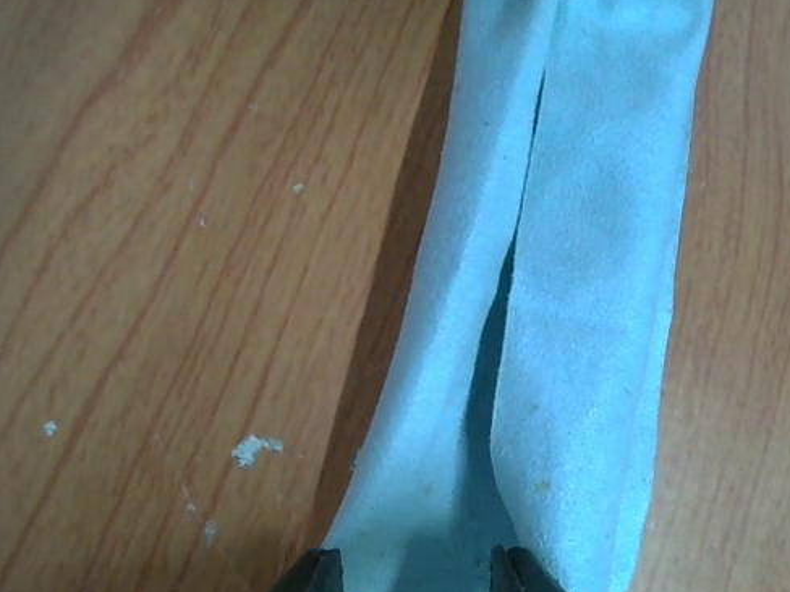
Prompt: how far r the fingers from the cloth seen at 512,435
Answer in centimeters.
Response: 2.7 centimeters.

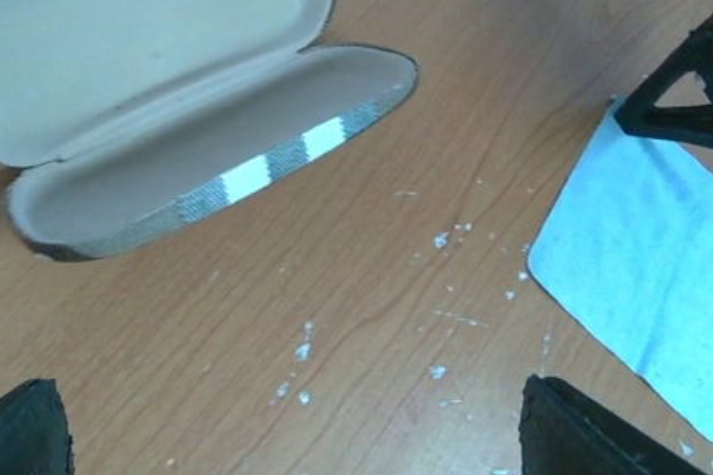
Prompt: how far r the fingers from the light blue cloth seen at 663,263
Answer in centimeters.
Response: 30.2 centimeters.

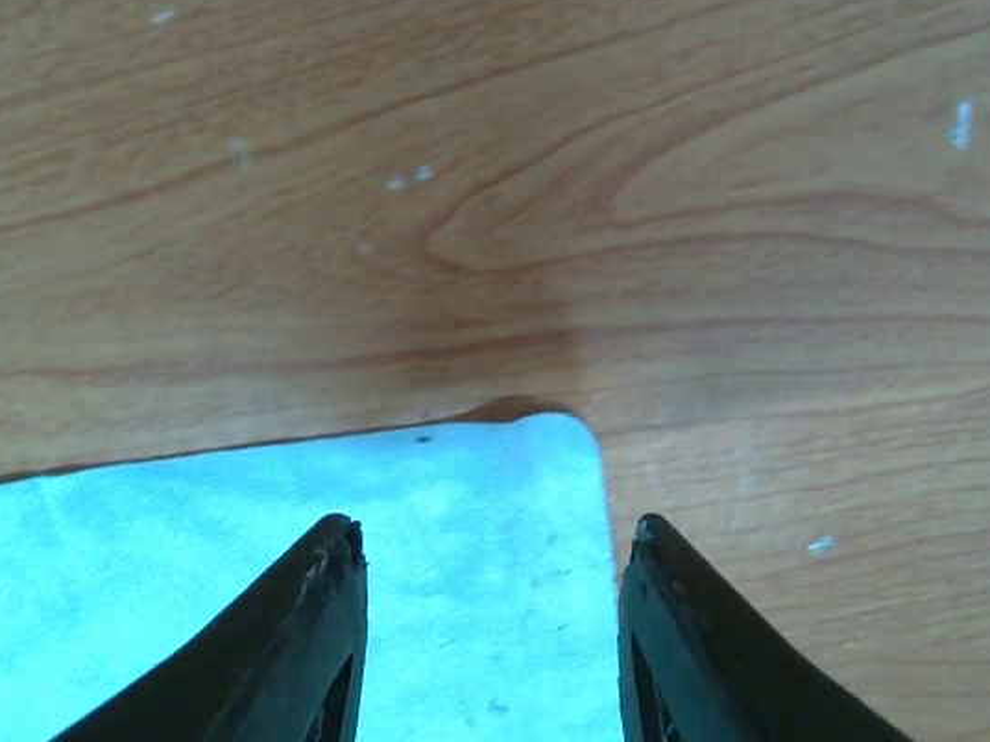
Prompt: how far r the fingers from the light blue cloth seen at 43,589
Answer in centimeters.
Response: 7.8 centimeters.

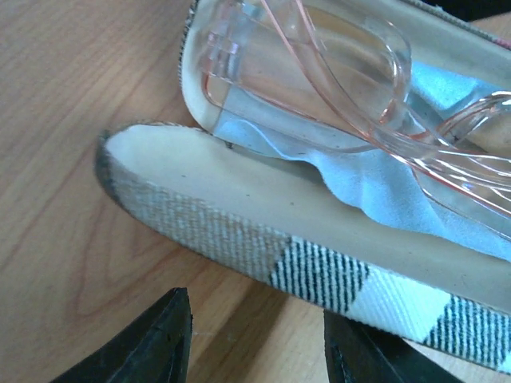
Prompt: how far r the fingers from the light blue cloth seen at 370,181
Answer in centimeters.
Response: 5.6 centimeters.

